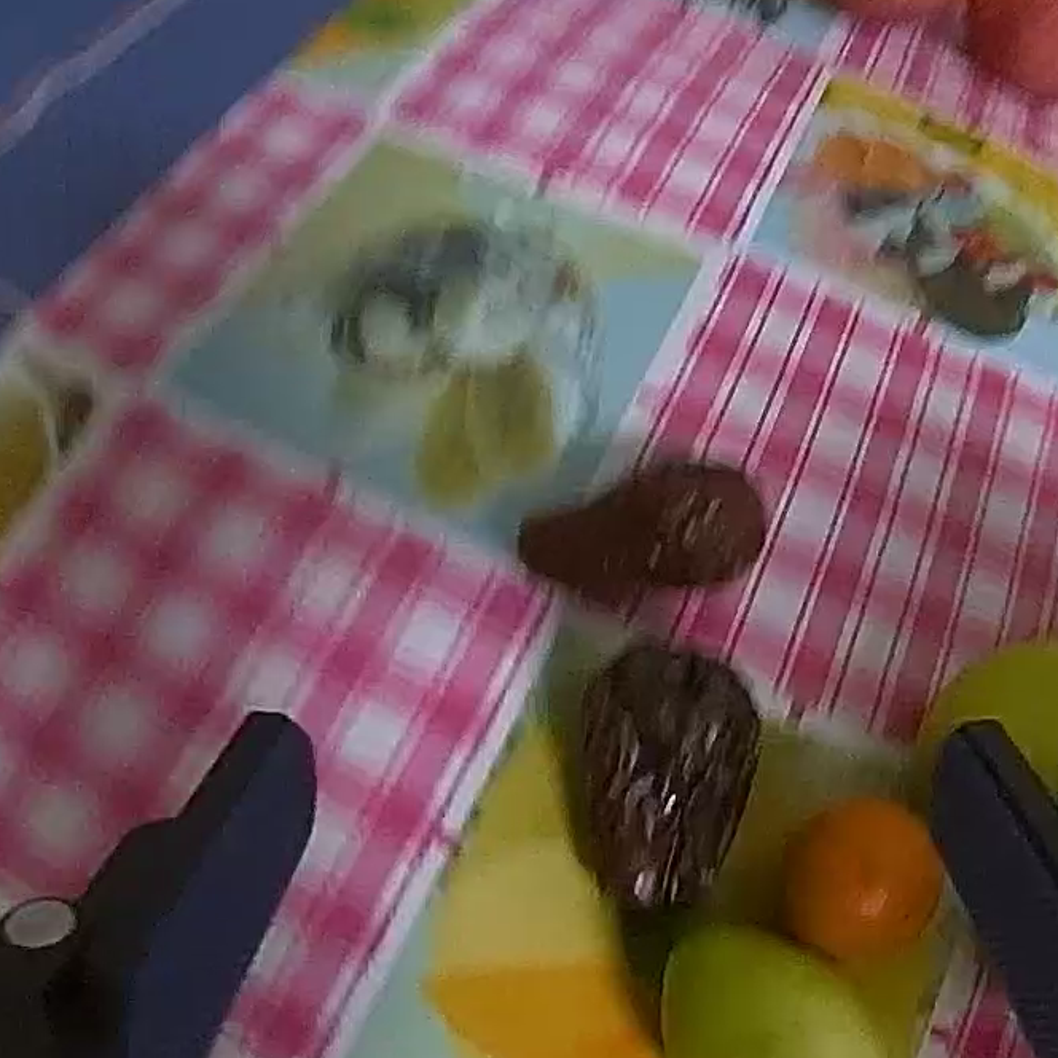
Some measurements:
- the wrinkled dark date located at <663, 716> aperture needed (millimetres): 34
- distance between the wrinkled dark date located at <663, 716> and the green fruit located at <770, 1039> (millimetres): 65
